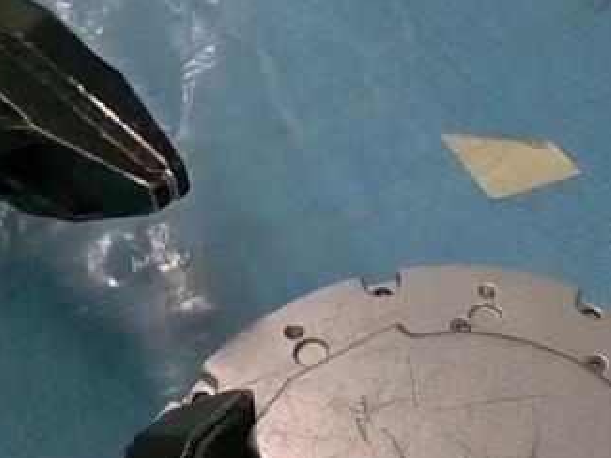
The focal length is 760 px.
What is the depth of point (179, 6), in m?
0.252
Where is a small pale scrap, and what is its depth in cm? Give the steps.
Location: (504, 165)
Edges: (464, 165), (578, 173)
Size in the image = √((578 − 464)² + (173 − 165)²) = 114 px
True size ≈ 2.9 cm
Depth = focal length × true size ÷ size in the image = 760 × 2.9 ÷ 114 = 19.3 cm
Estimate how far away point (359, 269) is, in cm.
17.7
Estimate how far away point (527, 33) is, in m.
0.222
